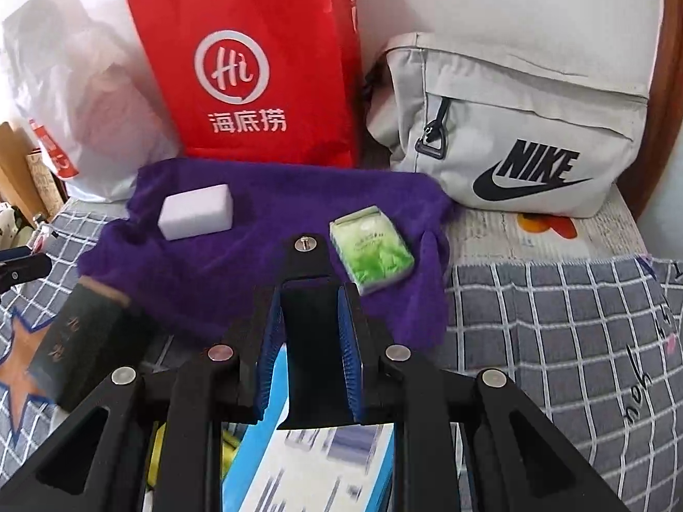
[request] Range to the grey Nike bag? No need to be exact. Answer in a sentence.
[reply] The camera's distance to the grey Nike bag comes out to 0.25 meters.
[request] Range to the green tissue pack? No need to be exact. Answer in a sentence.
[reply] The camera's distance to the green tissue pack comes out to 0.27 meters.
[request] I'd like to know the width of the green tissue pack. No need to be exact. Answer in a sentence.
[reply] The green tissue pack is approximately 0.06 meters in width.
[request] How distant is the grey Nike bag located at <510, 133> from the green tissue pack located at <375, 257>? No need to be exact. Answer in a sentence.
[reply] The Euclidean distance from the green tissue pack located at <375, 257> to the grey Nike bag located at <510, 133> measures 0.18 meters.
